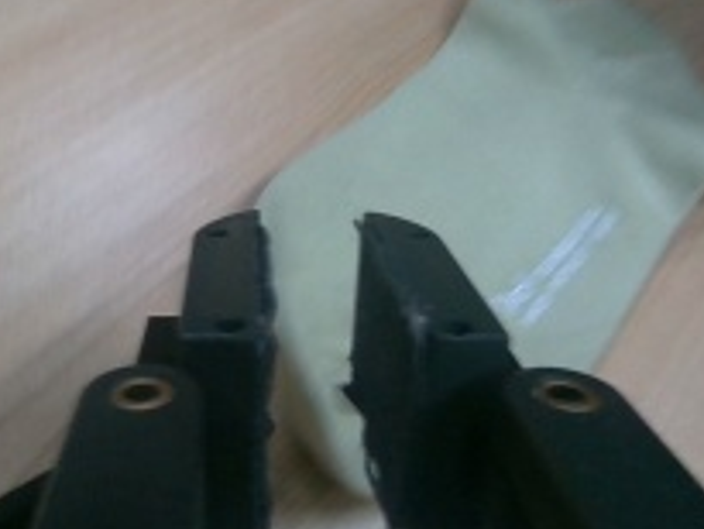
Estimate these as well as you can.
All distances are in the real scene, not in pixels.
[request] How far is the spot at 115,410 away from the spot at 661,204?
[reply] 17.5cm
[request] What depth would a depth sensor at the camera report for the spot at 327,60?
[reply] 19.7cm
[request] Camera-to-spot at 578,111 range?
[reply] 21.7cm
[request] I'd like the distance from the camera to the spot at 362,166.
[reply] 18.1cm
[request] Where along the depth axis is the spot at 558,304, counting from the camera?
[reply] 18.0cm
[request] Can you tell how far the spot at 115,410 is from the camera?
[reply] 6.7cm
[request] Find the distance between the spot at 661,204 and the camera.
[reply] 20.7cm
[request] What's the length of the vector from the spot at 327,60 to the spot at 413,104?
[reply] 2.5cm
